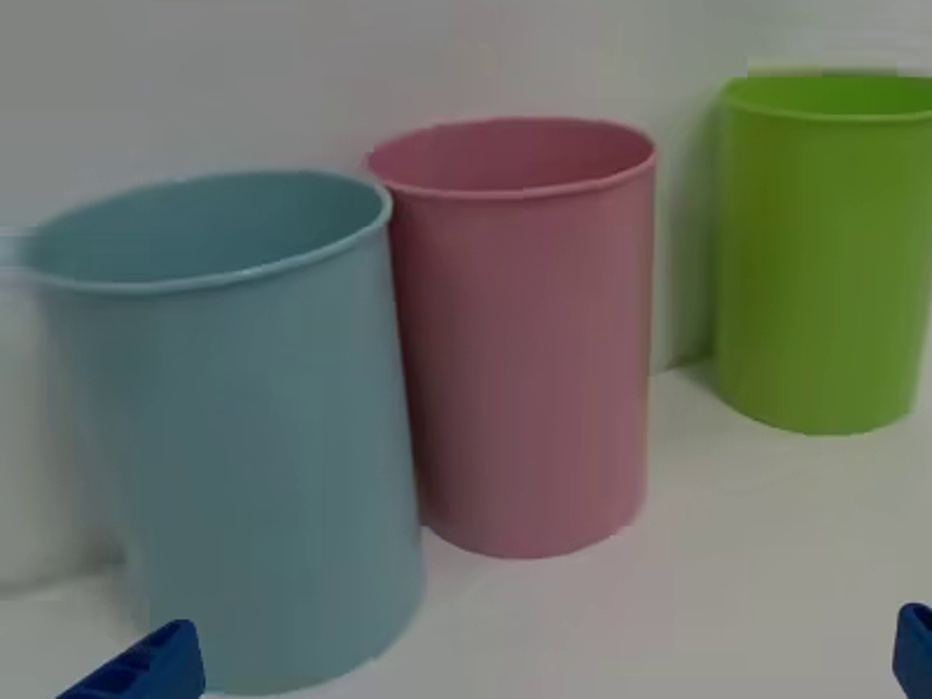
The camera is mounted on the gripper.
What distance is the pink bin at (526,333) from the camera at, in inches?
18.5
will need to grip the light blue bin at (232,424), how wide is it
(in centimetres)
14.9
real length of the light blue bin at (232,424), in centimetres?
26.5
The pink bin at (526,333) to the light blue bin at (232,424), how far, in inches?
6.1
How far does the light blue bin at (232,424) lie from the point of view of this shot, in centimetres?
37.9
